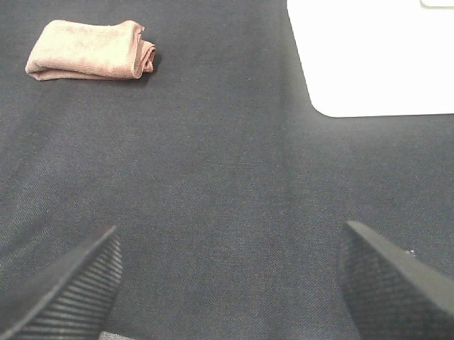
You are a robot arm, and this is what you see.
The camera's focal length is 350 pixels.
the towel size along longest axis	6.8 inches
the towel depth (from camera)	20.0 inches
